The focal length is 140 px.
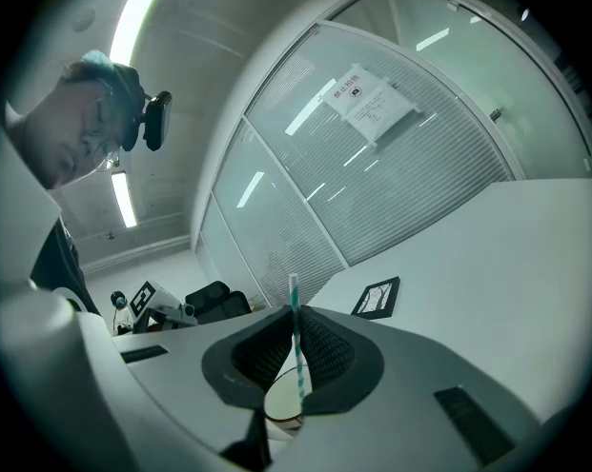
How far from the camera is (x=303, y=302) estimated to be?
3.973ft

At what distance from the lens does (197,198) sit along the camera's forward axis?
2136 millimetres

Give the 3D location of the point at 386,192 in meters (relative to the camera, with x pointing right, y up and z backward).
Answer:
(0.475, 0.228, -0.670)

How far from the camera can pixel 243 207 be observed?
4.610 feet

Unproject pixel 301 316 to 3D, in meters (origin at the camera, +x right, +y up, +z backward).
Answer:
(0.004, -0.060, -0.099)

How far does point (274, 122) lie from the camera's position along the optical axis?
3.116 feet

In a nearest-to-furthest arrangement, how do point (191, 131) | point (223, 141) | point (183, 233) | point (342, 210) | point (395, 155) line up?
point (395, 155)
point (342, 210)
point (223, 141)
point (191, 131)
point (183, 233)

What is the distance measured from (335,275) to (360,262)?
0.180 m

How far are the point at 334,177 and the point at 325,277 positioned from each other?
67.8 centimetres

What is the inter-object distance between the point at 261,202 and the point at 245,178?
12.75 inches

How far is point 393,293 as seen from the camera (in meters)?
0.305

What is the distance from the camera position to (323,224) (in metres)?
0.926

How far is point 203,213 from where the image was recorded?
82.82 inches

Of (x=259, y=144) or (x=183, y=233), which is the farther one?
(x=183, y=233)

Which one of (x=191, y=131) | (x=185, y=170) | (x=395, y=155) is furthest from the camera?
(x=185, y=170)

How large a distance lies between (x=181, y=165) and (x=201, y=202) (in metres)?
1.017

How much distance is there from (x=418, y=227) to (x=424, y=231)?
88 mm

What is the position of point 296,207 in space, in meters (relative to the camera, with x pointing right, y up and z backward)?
(0.000, 0.201, -1.017)

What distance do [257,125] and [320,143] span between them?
26.34 inches

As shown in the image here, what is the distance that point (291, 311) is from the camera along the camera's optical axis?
0.330ft

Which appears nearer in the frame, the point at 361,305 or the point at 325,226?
the point at 361,305

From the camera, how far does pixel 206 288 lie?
1.000 metres

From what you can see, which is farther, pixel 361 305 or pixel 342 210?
pixel 342 210
